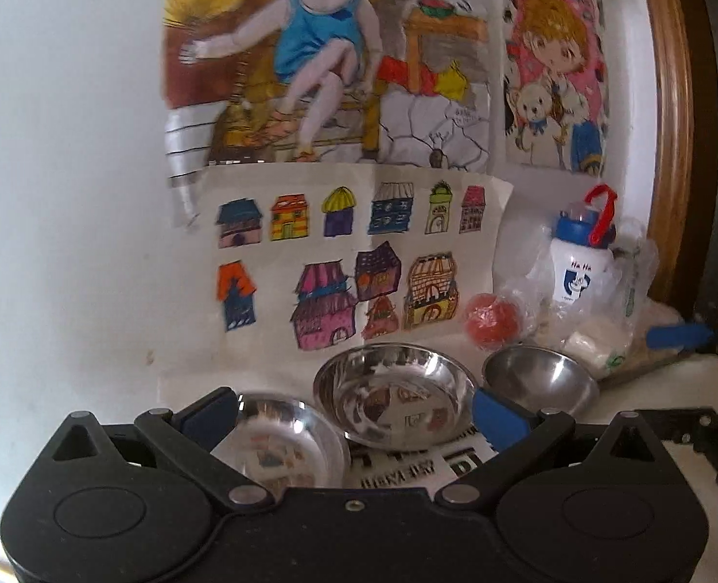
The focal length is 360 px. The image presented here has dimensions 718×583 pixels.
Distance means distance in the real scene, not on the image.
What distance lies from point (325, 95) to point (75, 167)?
27.1 centimetres

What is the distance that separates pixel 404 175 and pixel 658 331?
1.328ft

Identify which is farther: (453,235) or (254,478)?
(453,235)

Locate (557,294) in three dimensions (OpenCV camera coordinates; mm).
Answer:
(279, 3, 456)

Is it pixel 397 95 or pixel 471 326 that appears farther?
pixel 471 326

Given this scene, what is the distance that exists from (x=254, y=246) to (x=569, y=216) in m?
0.42

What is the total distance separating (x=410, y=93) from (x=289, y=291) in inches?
10.31

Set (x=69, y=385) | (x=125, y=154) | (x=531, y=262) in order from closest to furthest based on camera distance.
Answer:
(x=125, y=154), (x=69, y=385), (x=531, y=262)

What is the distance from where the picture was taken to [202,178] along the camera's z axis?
0.32 meters

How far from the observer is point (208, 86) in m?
0.29

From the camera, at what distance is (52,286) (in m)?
0.30

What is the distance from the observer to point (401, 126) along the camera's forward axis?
0.37 meters

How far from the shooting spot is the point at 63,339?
0.32 metres

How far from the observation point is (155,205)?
31.6 centimetres

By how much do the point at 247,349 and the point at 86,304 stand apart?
0.20m

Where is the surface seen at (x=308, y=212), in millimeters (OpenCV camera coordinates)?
(-52, -83, 373)

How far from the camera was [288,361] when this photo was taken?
16.82 inches

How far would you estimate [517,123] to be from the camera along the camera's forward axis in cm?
41.4

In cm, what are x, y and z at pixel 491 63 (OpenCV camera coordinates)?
(16.8, -28.9, 37.1)

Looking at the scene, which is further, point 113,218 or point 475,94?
point 475,94

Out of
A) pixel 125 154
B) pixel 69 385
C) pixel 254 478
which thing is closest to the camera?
pixel 254 478

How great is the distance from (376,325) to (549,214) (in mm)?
312

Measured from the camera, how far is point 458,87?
0.37 metres
